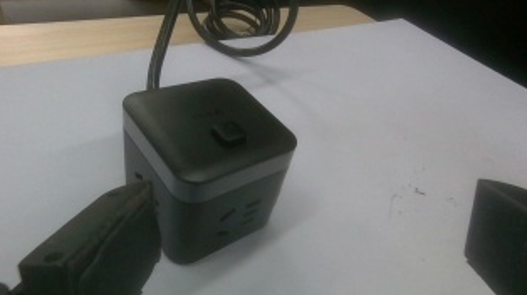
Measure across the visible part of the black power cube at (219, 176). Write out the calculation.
Physical size ≈ 7.9 cm
Opposite edges: (173, 85), (248, 234)
Size in the image = √((248 - 173)² + (234 - 85)²) = 167 px
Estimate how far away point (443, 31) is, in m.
0.604
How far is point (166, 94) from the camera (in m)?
0.160
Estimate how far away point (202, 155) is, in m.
0.139
